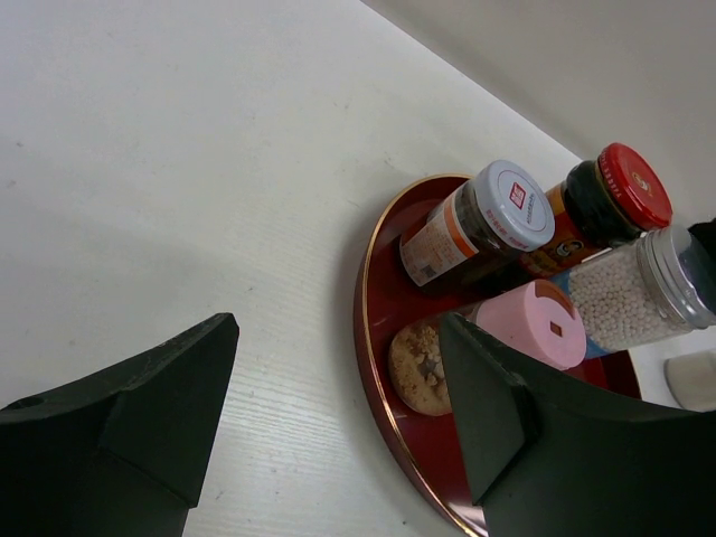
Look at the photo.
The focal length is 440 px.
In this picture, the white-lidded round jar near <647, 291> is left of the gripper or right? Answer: Right.
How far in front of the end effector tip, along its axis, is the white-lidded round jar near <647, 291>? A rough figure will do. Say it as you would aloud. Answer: Six centimetres.
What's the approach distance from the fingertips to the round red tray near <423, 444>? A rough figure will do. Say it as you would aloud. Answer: One centimetre.
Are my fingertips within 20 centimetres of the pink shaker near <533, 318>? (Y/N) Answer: Y.
